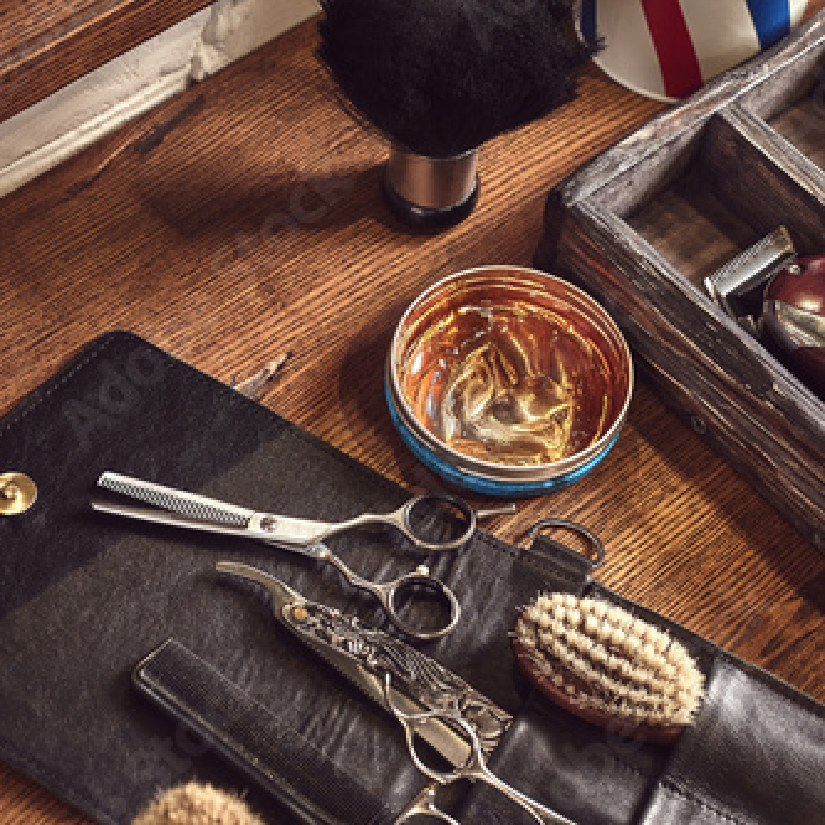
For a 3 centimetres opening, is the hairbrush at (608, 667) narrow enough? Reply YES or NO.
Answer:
NO.
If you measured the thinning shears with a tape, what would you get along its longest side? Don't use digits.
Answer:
Fifteen centimetres.
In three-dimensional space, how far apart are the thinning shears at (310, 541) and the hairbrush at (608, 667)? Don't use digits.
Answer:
Thirteen centimetres.
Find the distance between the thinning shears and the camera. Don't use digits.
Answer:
Eighty-one centimetres.
